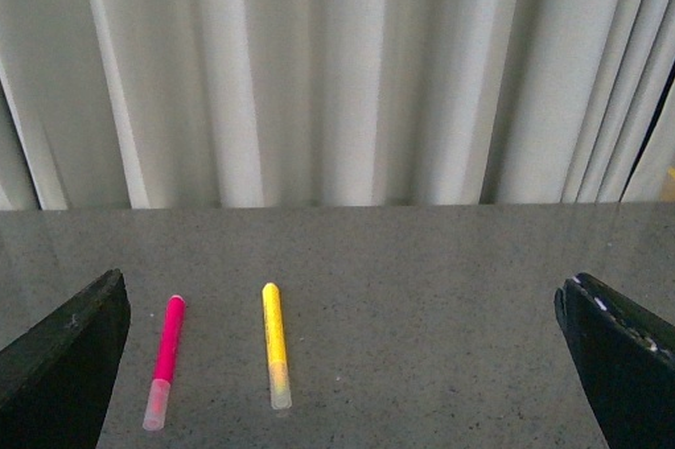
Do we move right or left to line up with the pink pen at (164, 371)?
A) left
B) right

A

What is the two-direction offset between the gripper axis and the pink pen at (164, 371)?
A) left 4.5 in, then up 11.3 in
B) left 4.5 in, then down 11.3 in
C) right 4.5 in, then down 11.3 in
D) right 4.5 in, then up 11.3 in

B

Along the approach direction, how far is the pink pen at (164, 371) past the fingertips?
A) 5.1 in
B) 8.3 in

B

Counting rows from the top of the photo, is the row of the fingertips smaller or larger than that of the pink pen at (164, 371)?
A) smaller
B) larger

A

